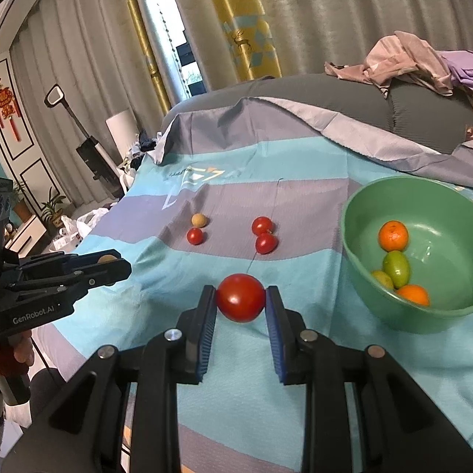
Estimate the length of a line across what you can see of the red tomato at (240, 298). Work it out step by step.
Real size ≈ 2.7 cm
Endpoints: (240, 273), (240, 322)
Size in the image = 322 − 273 = 49 px
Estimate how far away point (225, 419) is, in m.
0.154
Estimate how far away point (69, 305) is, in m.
0.107
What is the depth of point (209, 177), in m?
0.546
